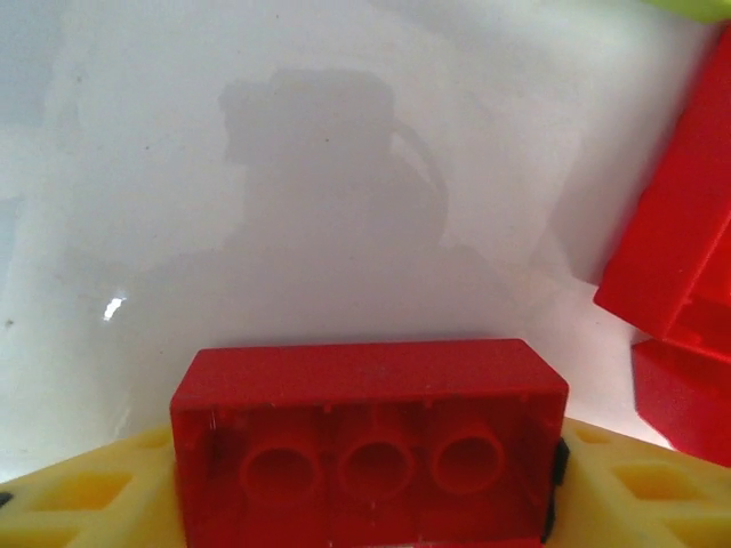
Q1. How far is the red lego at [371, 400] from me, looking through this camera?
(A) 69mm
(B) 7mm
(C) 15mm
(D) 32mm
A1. (A) 69mm

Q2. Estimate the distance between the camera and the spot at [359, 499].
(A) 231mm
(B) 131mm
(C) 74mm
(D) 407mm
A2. (C) 74mm

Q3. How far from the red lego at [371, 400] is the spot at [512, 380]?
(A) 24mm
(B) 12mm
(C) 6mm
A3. (A) 24mm

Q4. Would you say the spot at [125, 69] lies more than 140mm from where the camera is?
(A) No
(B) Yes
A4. (A) No

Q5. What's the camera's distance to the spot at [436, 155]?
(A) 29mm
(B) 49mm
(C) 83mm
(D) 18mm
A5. (C) 83mm

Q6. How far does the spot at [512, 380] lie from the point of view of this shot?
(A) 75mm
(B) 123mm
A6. (A) 75mm

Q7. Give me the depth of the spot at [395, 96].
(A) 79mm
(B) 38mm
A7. (A) 79mm

